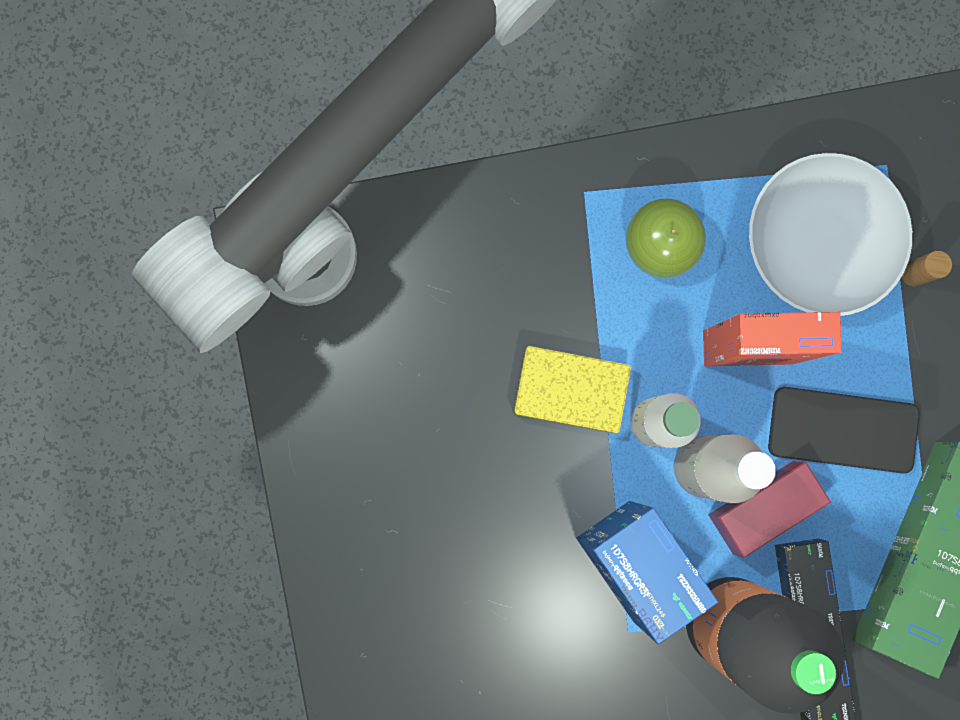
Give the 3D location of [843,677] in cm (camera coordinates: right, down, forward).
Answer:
(34.3, 29.9, 133.0)

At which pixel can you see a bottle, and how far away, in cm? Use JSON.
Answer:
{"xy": [665, 421], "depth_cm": 122.2}

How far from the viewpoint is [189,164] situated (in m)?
2.018

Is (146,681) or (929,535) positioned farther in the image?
(146,681)

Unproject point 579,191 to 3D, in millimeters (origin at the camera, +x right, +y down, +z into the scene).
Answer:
(98, -166, 1392)

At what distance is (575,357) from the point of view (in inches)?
53.13

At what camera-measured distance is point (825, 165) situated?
1371mm

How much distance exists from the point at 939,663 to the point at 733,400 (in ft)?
1.013

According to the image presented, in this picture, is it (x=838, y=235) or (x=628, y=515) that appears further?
(x=838, y=235)

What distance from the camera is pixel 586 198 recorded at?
4.561ft

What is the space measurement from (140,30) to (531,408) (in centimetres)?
101.2

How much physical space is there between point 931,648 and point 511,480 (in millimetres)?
421

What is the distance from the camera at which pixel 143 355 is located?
1999 millimetres

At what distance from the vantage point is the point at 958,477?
131.8 centimetres

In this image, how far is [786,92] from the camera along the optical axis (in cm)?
204.8

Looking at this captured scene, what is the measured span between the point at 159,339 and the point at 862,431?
1042mm

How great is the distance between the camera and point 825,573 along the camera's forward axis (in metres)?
1.336

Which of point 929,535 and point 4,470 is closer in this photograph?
point 929,535
